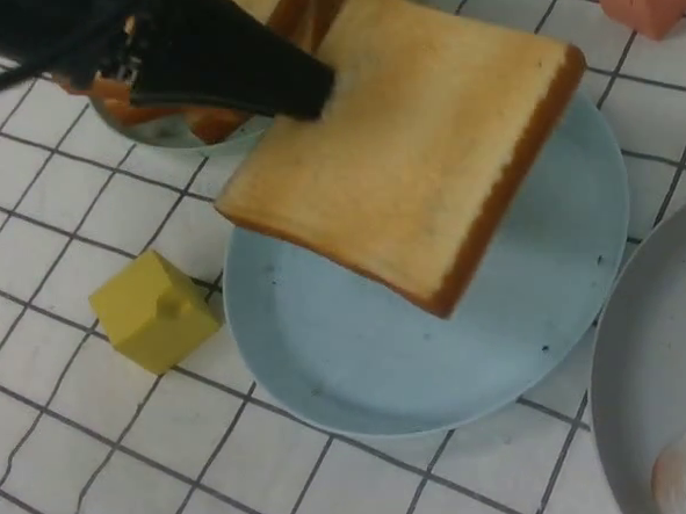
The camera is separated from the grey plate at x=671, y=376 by 40.5cm.
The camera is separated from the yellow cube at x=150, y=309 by 45.8cm.
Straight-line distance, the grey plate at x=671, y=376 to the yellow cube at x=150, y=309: 22.5cm.
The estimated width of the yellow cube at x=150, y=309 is 4.3cm.
